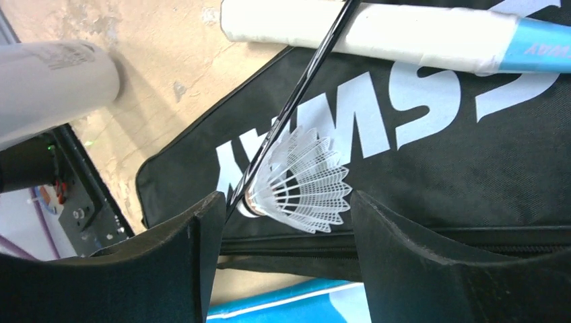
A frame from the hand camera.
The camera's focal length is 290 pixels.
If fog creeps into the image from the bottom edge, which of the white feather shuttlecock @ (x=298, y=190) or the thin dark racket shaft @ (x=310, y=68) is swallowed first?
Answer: The white feather shuttlecock.
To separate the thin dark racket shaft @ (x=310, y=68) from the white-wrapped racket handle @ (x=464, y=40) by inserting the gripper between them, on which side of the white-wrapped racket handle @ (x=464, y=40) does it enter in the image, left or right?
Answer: Left.
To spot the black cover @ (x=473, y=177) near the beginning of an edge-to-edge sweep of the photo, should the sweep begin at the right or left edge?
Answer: Right.
